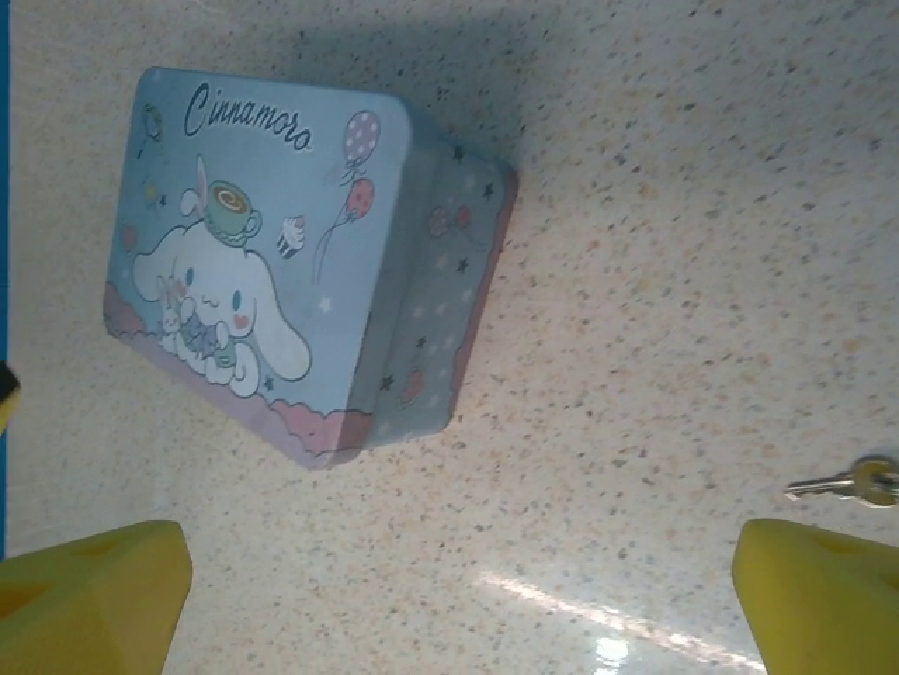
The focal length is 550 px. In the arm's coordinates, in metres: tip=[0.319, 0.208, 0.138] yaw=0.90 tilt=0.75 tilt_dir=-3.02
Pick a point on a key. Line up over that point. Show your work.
Key: at (850, 485)
Spot straight below the gripper: (653, 446)
Offset right in the image ≈ 0.059 m
Offset up in the image ≈ -0.008 m
Image right, in the arm's axes = (cos(yaw), sin(yaw)) = (cos(0.90), sin(0.90)) = (0.622, 0.783)
Image up, in the arm's axes = (-sin(yaw), cos(yaw)) = (-0.783, 0.622)
Move = offset right * image right + offset up * image up = 0.059 * (0.622, 0.783) + (-0.008) * (-0.783, 0.622) = (0.043, 0.041) m
Goal = tip + move = (0.319, 0.208) + (0.043, 0.041) = (0.362, 0.249) m
Distance to move = sqrt(0.043^2 + 0.041^2) = 0.059 m
Lined up already (within 0.02 m)? 0.059 >= 0.02, so no
